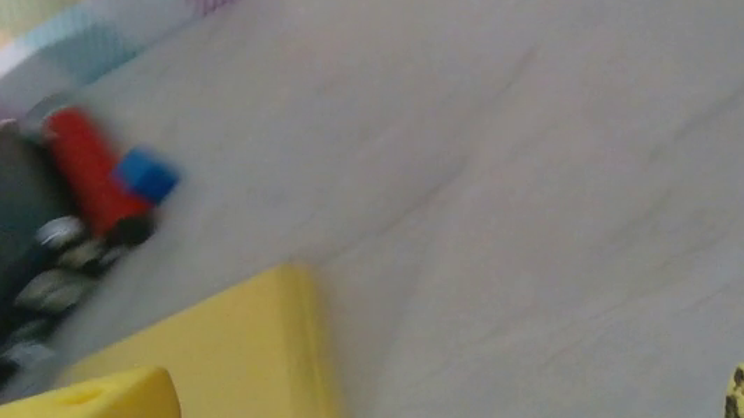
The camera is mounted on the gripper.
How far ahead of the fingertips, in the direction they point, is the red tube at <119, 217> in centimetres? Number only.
32.3
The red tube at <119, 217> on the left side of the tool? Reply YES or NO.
YES
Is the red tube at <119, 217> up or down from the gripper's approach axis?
down
